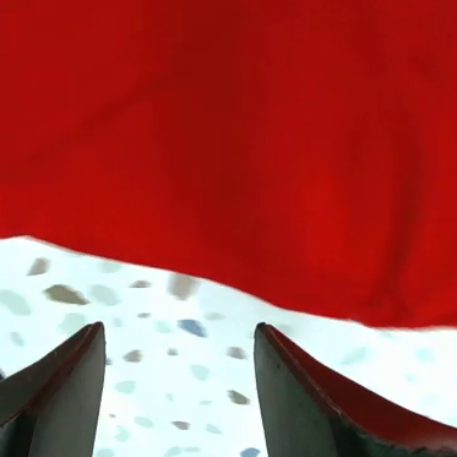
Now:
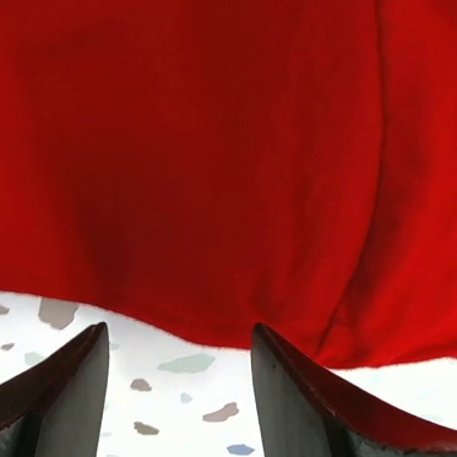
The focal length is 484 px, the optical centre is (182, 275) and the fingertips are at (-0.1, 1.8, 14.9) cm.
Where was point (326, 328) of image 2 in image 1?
[374, 297]
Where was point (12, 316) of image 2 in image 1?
[150, 289]
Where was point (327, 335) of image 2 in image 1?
[376, 302]
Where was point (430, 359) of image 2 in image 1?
out of view
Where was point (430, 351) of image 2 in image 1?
out of view
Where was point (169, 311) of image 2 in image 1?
[262, 282]
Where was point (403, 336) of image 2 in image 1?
[434, 304]
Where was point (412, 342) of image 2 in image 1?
[441, 309]
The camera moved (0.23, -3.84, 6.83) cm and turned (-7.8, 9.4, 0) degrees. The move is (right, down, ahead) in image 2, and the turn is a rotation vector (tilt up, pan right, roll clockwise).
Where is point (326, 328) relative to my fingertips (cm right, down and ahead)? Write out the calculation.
In image 1: (374, 297)
Lens distortion: small
Without the rotation = (374, 297) rotated by (7.8, -9.4, 0) degrees = (287, 231)
Shift in y = 231 − 328 = -97 px
Pixels from centre = 231 − 275 = -44 px
Depth = (focal length × move down − pixels from centre × move ahead) / shift = (484 × (-3.84) − (-44) × 6.83) / (-97) = (-1858.56 − (-300.52)) / (-97) = -1558.04 / (-97) = 16.1 cm
Right of the camera = (x − centre x) × depth / focal length = (326 − 182) × 16.1 / 484 = 4.8 cm
Down from the camera = (y − centre y) × depth / focal length = (328 − 275) × 16.1 / 484 = 1.8 cm
From the fingertips = (right, down, depth) − fingertips = (4.8, 1.8, 16.1) − (-0.1, 1.8, 14.9) = (4.9, 0.0, 1.2) cm
If I closed now, would that point be between the fingertips? maybe
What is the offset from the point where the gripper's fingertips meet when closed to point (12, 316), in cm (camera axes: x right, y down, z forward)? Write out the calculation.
In image 1: (150, 289)
Lens distortion: small
Without the rotation = (150, 289) rotated by (7.8, -9.4, 0) degrees = (68, 222)
Shift in y = 222 − 316 = -94 px
Pixels from centre = 222 − 275 = -53 px
Depth = (focal length × move down − pixels from centre × move ahead) / shift = (484 × (-3.84) − (-53) × 6.83) / (-94) = (-1858.56 − (-361.99)) / (-94) = -1496.57 / (-94) = 15.9 cm
Right of the camera = (x − centre x) × depth / focal length = (12 − 182) × 15.9 / 484 = -5.6 cm
Down from the camera = (y − centre y) × depth / focal length = (316 − 275) × 15.9 / 484 = 1.3 cm
From the fingertips = (right, down, depth) − fingertips = (-5.6, 1.3, 15.9) − (-0.1, 1.8, 14.9) = (-5.5, -0.5, 1.0) cm
If I closed now, would that point be between the fingertips? no
